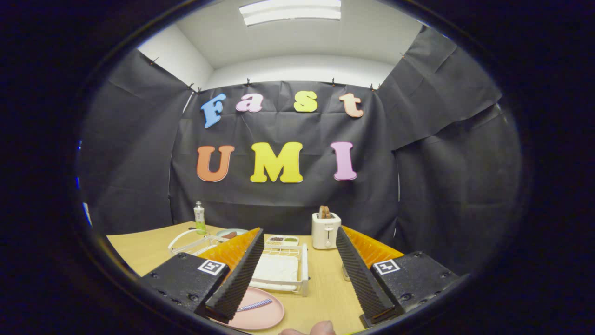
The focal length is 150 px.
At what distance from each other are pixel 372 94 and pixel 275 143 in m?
1.069

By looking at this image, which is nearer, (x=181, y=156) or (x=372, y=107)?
(x=181, y=156)

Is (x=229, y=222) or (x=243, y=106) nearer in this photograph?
(x=229, y=222)

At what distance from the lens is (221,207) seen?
892 millimetres

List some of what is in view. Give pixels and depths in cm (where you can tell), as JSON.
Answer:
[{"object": "pale dish", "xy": [229, 231], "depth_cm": 73.5}, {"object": "white wire basket", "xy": [189, 241]}, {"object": "white toaster", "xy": [326, 231], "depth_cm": 59.0}, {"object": "white dish rack", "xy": [283, 270], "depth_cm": 37.8}, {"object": "pink plate", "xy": [263, 317]}, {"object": "small divided tray", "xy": [282, 240], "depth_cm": 69.3}]

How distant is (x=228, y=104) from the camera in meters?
1.037

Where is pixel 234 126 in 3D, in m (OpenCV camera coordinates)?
(-0.508, -0.388, 1.004)

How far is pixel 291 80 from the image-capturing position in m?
1.133

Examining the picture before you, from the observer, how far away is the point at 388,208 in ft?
3.103

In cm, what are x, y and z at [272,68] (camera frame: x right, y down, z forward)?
(-32.1, -127.3, 122.5)

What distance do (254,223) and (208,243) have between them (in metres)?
0.423

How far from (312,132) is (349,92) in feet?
2.087

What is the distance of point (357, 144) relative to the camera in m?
1.049

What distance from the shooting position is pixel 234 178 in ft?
3.083

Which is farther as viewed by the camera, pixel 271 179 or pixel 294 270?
pixel 271 179

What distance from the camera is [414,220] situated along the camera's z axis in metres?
0.704

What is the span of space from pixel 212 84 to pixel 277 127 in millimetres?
1081

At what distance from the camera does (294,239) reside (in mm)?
712
